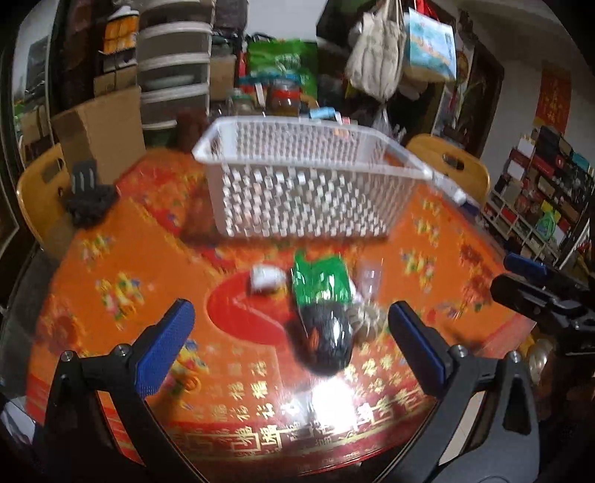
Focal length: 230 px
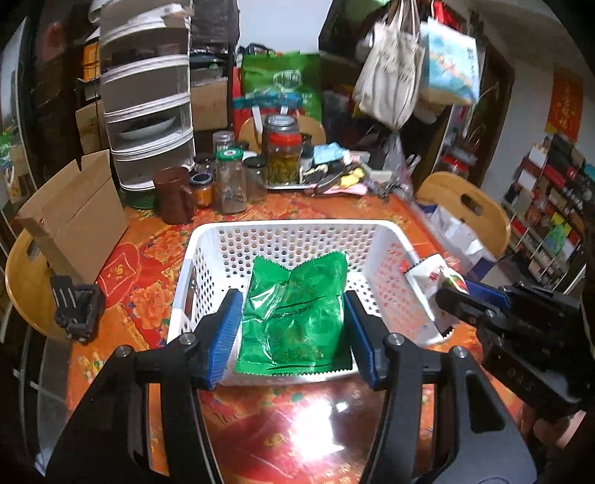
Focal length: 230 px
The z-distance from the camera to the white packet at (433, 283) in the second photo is 15 cm.
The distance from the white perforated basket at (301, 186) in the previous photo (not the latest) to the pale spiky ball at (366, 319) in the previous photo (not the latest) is 16 cm.
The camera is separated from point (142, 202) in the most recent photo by 51 cm.
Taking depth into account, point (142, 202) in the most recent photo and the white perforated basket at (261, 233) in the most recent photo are 40 cm apart.
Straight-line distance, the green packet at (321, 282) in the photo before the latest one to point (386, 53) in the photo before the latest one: 97 cm.
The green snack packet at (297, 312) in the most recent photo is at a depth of 11 cm.
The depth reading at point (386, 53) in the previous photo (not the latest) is 66 cm.
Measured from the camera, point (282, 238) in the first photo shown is 33 cm away.
